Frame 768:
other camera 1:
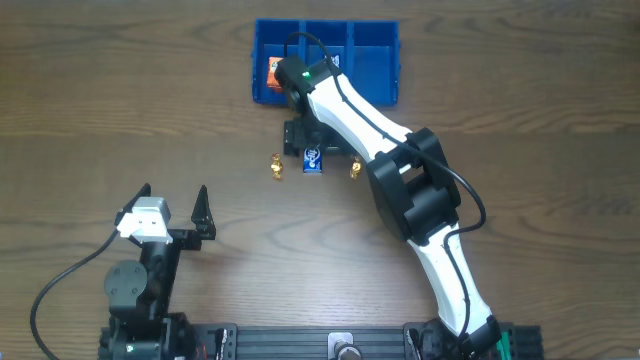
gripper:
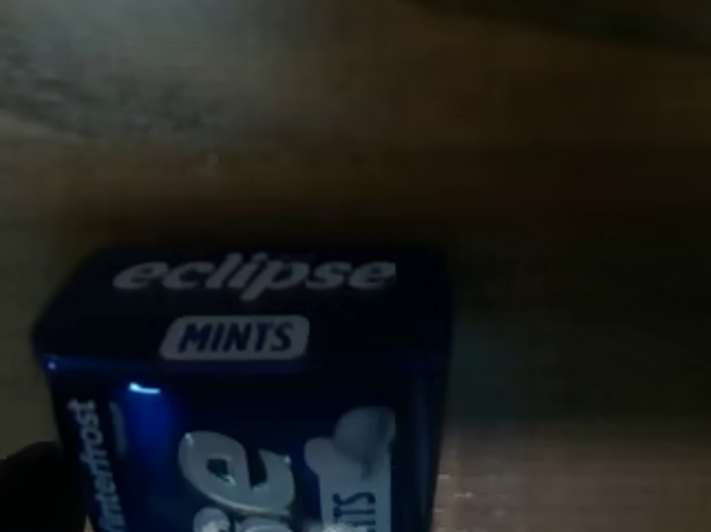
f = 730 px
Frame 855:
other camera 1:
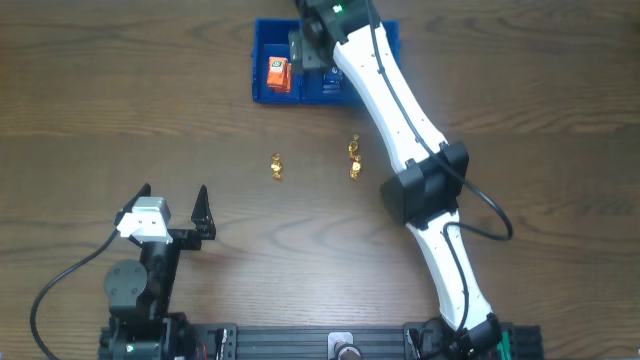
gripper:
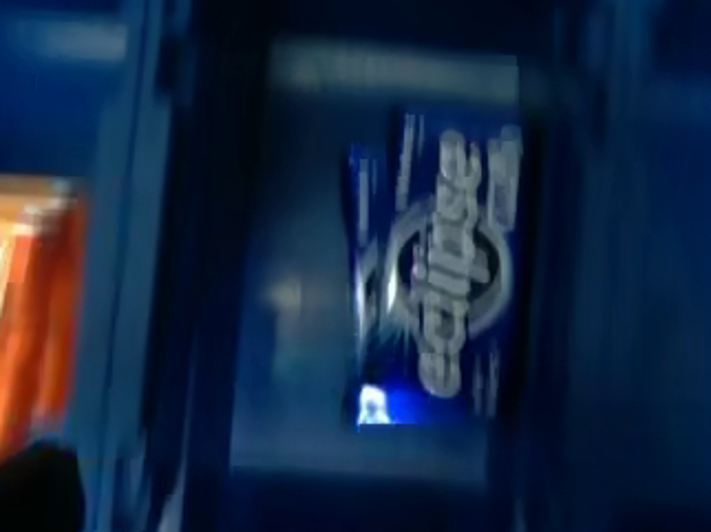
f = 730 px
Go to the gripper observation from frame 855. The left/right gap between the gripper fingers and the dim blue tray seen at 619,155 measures 38 mm to the right.
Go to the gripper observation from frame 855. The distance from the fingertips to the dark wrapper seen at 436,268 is 78 mm.
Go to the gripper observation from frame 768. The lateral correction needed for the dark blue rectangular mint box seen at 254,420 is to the left.
